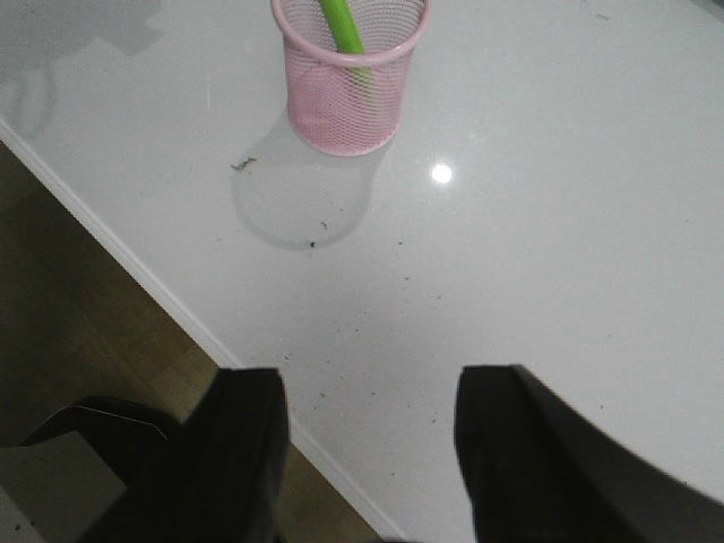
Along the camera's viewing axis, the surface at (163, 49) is 40.8 cm out.
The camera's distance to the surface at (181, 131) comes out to 38.3 cm.
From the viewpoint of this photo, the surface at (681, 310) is 35.9 cm away.
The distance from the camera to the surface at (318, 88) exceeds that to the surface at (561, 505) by 24.8 cm.
